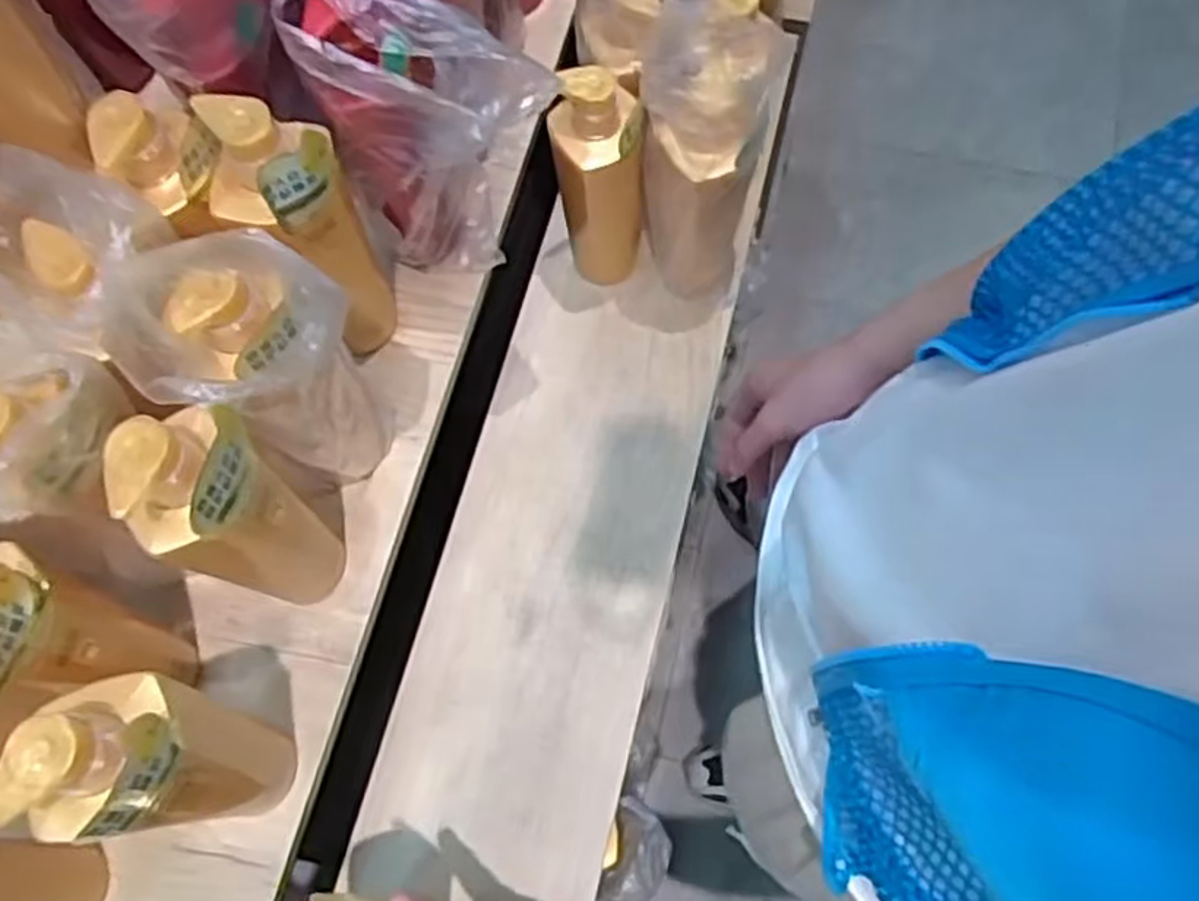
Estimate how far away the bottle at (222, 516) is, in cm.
56.8
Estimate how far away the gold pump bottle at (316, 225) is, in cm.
63.9
